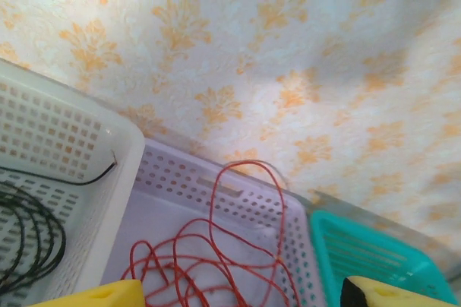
If a hook dragged the white basket at column 55, row 133 horizontally until it lined up with the picture's centre, would it move right or left?

right

Turning the camera which way, left or right, would succeed in moving the white basket at column 55, row 133 toward the centre of the frame?

left

